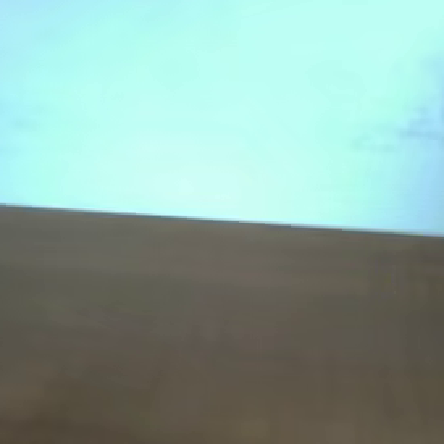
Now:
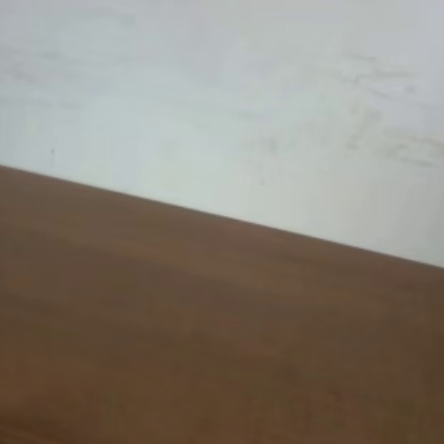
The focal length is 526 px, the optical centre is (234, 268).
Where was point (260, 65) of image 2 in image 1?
[230, 86]
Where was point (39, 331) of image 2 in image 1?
[87, 358]
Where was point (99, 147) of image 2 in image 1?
[101, 177]
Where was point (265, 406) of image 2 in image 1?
[276, 391]
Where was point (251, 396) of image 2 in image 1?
[263, 384]
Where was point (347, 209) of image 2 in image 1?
[328, 197]
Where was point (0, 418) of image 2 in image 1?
[75, 435]
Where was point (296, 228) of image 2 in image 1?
[286, 220]
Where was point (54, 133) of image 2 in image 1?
[59, 171]
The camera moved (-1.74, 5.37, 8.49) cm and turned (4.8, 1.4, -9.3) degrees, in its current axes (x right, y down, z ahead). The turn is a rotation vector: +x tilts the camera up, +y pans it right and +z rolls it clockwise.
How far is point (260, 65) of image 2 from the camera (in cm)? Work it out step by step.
Match in image 1: (230, 86)
Lens distortion: small
With the camera's turn undone = (230, 86) rotated by (-4.8, -1.4, 9.3) degrees = (243, 135)
Shift in y = 135 - 65 = 70 px
Pixels from centre = 135 - 268 = -133 px
Depth = (focal length * move down - pixels from centre * move ahead) / shift = (526 * 5.37 - (-133) * 8.49) / 70 = (2824.62 - (-1129.17)) / 70 = 3953.79 / 70 = 56.5 cm
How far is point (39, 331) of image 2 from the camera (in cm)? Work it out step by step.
Match in image 1: (87, 358)
Lens distortion: small
With the camera's turn undone = (87, 358) rotated by (-4.8, -1.4, 9.3) degrees = (54, 378)
Shift in y = 378 - 331 = 47 px
Pixels from centre = 378 - 268 = 110 px
Depth = (focal length * move down - pixels from centre * move ahead) / shift = (526 * 5.37 - 110 * 8.49) / 47 = (2824.62 - 933.9) / 47 = 1890.72 / 47 = 40.2 cm
